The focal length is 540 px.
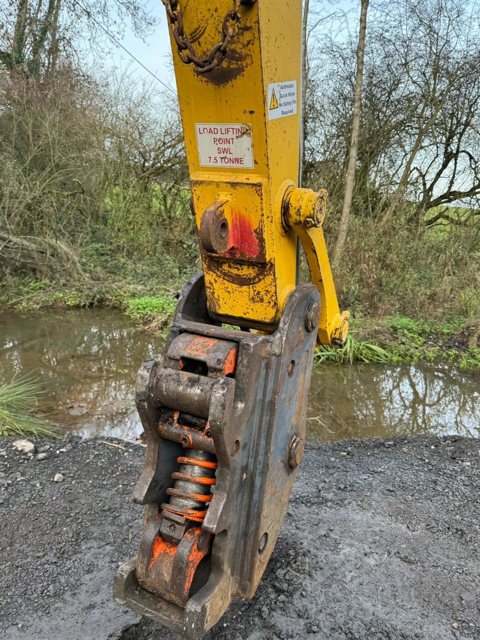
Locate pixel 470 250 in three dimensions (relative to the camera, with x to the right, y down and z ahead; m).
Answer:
(3.64, -1.10, 8.65)

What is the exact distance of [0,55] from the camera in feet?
31.4

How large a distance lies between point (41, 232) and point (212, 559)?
7.66 m

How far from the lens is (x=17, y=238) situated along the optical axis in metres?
8.29

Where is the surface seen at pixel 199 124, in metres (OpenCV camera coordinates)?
(-0.16, -0.79, 2.18)

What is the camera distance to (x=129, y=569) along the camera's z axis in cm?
216

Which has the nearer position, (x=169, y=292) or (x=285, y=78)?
(x=285, y=78)

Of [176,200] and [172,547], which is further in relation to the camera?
[176,200]

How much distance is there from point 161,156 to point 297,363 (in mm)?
8416

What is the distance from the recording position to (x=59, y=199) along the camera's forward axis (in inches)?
353

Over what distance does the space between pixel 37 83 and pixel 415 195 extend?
676 cm

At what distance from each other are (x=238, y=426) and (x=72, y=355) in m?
5.06

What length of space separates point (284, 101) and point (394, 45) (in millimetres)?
7916

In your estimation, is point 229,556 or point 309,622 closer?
point 229,556

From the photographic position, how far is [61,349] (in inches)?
268

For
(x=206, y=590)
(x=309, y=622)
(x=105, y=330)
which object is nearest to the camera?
(x=206, y=590)

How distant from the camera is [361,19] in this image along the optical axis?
7.36m

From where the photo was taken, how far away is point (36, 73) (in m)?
9.92

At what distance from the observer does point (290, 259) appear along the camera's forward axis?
244 cm

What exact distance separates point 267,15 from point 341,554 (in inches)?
109

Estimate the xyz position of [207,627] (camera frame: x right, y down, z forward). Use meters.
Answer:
(-0.12, 1.14, 2.00)

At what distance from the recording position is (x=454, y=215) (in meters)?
9.16

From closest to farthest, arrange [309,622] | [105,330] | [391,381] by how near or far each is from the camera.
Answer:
1. [309,622]
2. [391,381]
3. [105,330]
